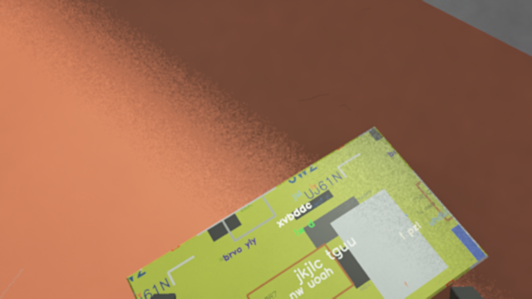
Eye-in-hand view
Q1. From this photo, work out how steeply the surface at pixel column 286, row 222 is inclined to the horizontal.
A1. About 0 deg.

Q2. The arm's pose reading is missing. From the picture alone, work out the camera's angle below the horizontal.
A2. About 63 deg.

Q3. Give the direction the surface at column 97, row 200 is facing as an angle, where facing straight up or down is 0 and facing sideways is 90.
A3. About 0 deg.

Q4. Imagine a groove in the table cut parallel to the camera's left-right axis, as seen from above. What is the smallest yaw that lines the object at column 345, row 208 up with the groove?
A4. About 32 deg.

